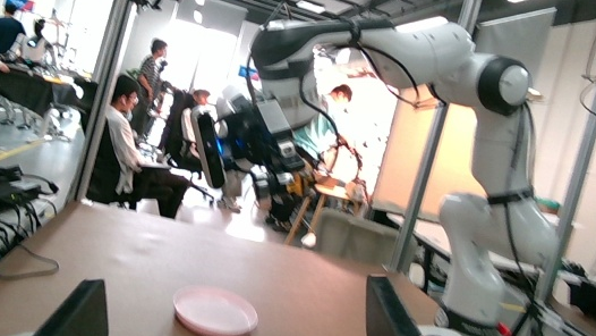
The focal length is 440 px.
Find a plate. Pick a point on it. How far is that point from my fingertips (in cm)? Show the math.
Where the fingertips would meet: at (238, 284), depth: about 16.4 cm
Plate: at (215, 312), depth: about 95.5 cm
Forward = object depth - fingertip depth = 95.5 - 16.4 = 79.1 cm
Right of the fingertips: about -10.0 cm
Down from the fingertips: about 36.1 cm
Total distance = sqrt(forward^2 + right^2 + down^2) = sqrt(79.1^2 + (-10.0)^2 + 36.1^2) = 87.5 cm
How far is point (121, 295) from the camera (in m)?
0.93
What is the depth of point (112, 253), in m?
1.13
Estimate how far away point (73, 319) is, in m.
0.12
